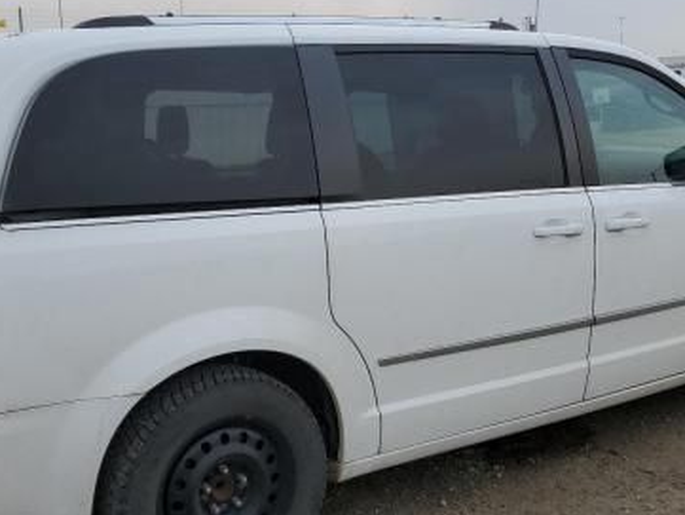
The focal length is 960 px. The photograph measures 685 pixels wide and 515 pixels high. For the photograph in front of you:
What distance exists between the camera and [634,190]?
13.0 feet

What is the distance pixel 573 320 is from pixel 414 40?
48.6 inches

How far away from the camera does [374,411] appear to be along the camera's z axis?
3.28 m

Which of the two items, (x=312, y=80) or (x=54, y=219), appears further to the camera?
(x=312, y=80)

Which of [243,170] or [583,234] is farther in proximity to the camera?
[583,234]

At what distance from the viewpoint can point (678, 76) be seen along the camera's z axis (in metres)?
4.37

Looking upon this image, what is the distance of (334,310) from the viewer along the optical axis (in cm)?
310

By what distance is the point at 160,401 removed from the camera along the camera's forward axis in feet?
9.25

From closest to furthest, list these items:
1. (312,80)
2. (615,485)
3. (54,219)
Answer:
(54,219) < (312,80) < (615,485)

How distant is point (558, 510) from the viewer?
3.71 m

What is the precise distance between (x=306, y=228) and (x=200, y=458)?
2.59 ft

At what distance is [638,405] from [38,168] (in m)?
3.40

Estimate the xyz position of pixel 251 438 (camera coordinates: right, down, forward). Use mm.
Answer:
(-292, 577, 3038)

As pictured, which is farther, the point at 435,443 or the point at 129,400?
the point at 435,443

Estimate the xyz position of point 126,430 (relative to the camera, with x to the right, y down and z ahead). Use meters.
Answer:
(-0.64, 0.51, 2.78)

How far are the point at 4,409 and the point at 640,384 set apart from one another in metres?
2.71

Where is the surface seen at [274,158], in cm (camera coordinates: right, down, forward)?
(-22, -31, 308)

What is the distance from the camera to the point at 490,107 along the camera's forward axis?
11.9 feet

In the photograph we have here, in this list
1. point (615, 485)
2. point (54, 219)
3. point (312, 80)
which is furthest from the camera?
point (615, 485)

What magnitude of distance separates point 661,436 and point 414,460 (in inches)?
54.1

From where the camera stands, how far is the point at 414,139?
11.1ft

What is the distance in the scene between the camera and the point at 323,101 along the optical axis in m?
3.19

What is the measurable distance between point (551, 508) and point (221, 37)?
2.17 metres
